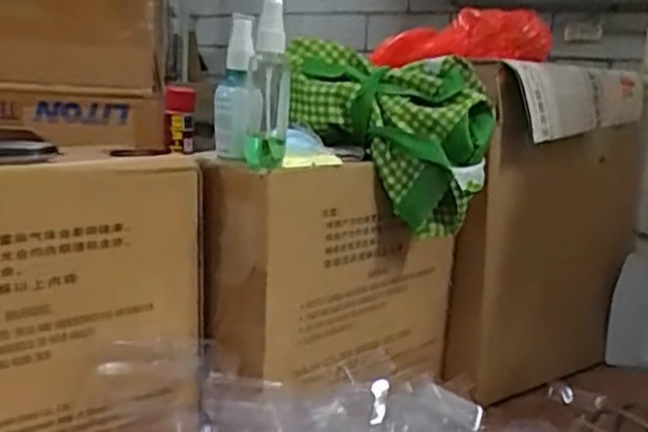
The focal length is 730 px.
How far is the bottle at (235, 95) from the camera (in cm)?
62.3
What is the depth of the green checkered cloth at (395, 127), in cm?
69.8
